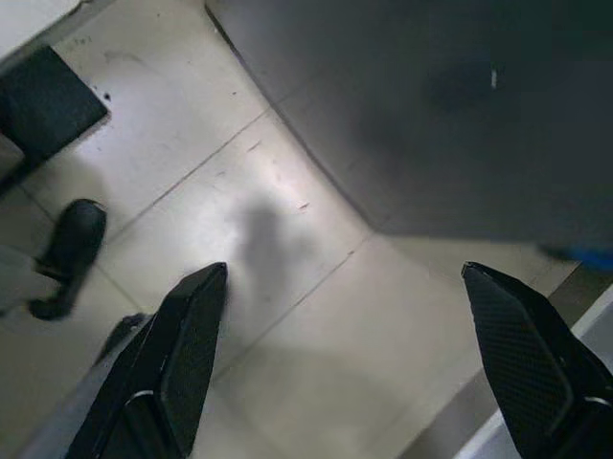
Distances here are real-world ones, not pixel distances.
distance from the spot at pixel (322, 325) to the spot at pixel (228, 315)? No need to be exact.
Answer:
approx. 17 cm
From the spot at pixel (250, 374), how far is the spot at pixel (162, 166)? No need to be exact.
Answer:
approx. 39 cm
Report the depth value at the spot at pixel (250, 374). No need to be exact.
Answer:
approx. 67 cm
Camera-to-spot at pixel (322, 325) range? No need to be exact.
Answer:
approx. 69 cm
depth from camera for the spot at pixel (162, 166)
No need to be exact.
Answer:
approx. 65 cm
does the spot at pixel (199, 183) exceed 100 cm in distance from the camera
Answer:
no
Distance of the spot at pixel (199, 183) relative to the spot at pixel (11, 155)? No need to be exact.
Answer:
approx. 27 cm
